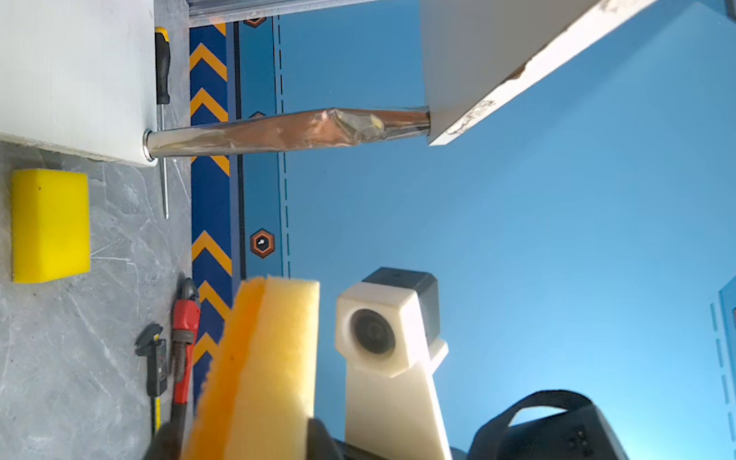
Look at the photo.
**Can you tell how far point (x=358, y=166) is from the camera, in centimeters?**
About 81.1 centimeters.

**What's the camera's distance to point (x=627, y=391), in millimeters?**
About 807 millimeters.

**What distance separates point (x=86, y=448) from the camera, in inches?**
About 16.5 inches.

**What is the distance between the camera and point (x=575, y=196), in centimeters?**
About 81.4 centimeters.

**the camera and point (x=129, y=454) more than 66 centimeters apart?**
No.

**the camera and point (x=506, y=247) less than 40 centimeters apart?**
No.

